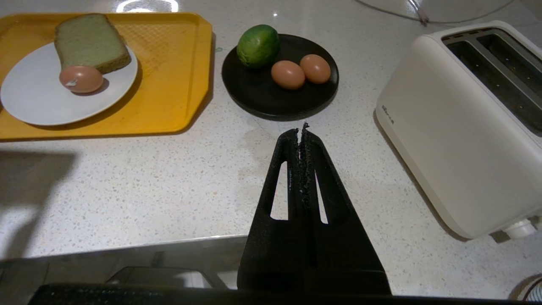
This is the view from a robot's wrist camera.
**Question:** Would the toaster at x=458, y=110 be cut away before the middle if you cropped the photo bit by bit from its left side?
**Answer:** no

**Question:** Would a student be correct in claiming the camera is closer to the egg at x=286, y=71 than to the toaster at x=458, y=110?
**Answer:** no

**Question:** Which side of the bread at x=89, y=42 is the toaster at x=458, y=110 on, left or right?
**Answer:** right

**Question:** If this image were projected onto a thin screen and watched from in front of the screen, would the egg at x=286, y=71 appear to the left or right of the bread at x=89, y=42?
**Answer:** right

